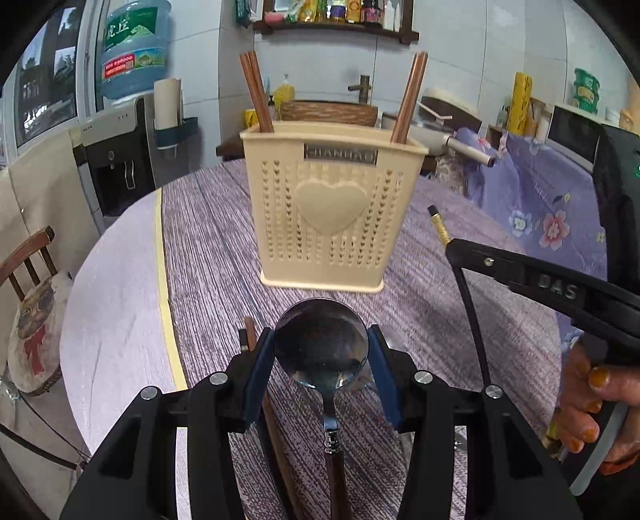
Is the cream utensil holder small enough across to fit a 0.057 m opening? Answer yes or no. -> no
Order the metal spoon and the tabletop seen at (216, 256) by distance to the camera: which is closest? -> the metal spoon
